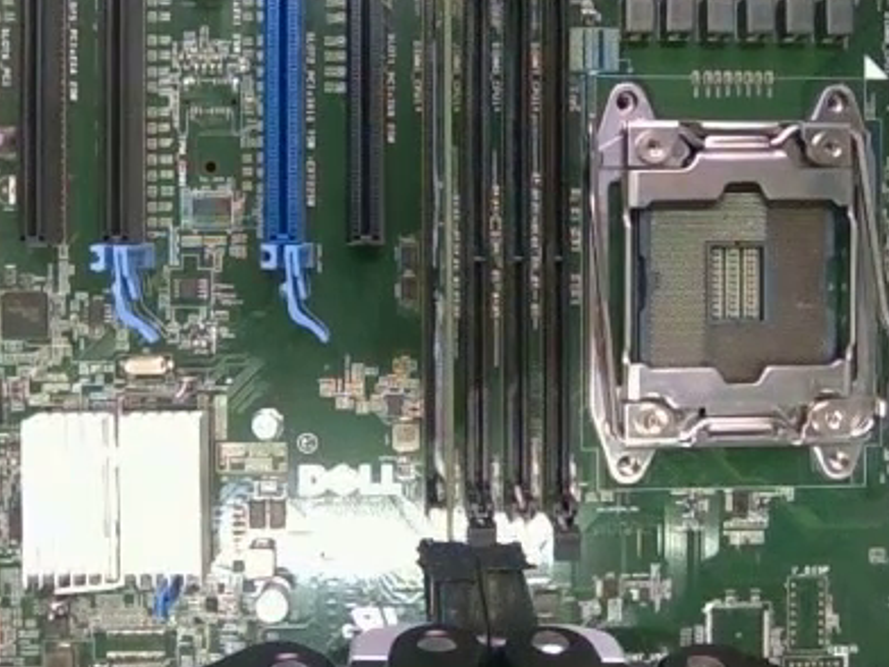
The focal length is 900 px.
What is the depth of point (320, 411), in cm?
23.4
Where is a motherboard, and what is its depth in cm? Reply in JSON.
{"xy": [495, 121], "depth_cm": 23.5}
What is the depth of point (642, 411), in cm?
23.2
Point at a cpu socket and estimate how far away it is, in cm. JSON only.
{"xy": [738, 296], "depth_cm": 23.6}
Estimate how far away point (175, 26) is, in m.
0.233
